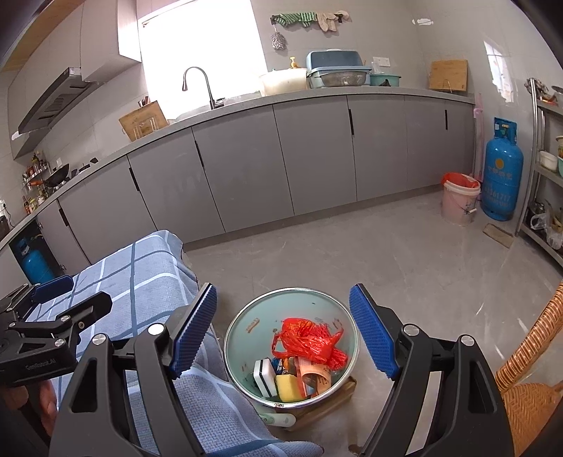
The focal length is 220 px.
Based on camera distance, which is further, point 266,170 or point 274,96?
point 266,170

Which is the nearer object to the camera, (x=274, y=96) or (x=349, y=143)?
(x=274, y=96)

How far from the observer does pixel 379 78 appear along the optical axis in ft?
3.480

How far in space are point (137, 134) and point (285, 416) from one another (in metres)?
1.782

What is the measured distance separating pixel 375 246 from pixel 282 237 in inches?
20.81

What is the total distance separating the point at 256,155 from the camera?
1.077 metres

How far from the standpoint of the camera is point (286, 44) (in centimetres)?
117.6

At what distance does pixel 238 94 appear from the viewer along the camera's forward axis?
4.431 ft

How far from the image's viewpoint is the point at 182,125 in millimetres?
924

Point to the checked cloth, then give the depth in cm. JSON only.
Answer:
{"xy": [141, 274], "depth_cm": 35.5}

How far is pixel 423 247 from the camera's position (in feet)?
3.098

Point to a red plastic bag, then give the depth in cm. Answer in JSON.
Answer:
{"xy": [306, 341], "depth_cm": 35.0}

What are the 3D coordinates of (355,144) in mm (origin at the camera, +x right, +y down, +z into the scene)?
(413, -486, 1107)

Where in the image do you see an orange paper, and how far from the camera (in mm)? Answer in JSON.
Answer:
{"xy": [317, 374], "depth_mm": 309}

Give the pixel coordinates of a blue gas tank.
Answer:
(501, 169)

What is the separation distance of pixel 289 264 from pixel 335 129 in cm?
75.3

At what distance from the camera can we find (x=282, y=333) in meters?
0.406

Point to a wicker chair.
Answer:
[528,387]

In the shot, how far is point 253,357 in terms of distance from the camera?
390 millimetres

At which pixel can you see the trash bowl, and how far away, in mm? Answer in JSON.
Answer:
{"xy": [260, 309], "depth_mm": 394}

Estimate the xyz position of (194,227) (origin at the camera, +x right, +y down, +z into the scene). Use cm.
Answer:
(-52.5, -1.9, 123.7)

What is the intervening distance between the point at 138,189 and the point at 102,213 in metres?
0.369
